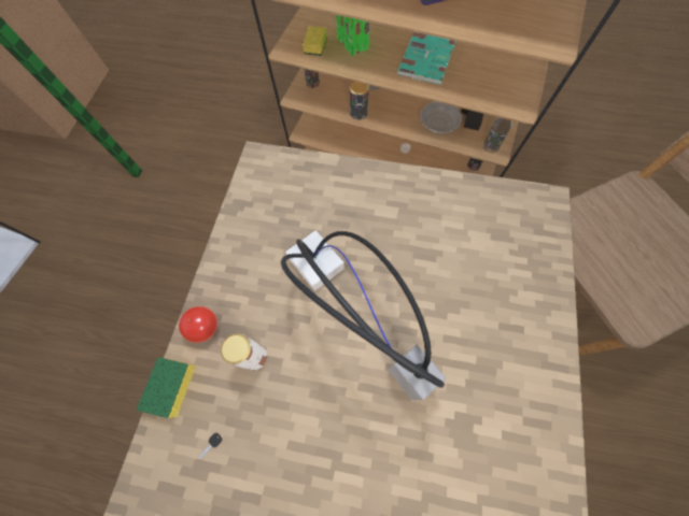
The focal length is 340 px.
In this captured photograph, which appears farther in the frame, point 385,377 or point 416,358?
point 385,377

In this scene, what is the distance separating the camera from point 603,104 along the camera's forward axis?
5.836ft

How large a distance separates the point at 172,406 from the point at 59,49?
1.957 m

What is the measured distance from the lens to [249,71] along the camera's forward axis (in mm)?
1938

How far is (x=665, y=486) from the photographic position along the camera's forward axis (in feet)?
3.757

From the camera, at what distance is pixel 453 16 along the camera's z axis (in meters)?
0.896

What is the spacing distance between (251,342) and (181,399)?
21.4cm

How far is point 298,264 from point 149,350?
968 millimetres

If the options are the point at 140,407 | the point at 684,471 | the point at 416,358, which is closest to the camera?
the point at 416,358

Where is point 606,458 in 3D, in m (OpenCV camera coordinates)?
(0.900, 0.689, 1.180)

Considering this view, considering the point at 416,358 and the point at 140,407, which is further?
the point at 140,407

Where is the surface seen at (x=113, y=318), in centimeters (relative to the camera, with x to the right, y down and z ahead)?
(-94.9, 25.0, 141.3)

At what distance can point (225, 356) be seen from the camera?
598 mm

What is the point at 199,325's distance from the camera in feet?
2.260

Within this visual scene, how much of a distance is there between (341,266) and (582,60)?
206.9 cm

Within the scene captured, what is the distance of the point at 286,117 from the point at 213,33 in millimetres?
826

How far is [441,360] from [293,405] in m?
0.317

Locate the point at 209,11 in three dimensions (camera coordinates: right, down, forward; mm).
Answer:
(-845, -1544, 2149)

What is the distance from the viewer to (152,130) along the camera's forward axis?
179.1 centimetres

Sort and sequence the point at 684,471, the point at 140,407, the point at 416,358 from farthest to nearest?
1. the point at 684,471
2. the point at 140,407
3. the point at 416,358

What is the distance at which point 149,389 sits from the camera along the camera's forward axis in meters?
0.669

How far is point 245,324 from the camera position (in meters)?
0.754
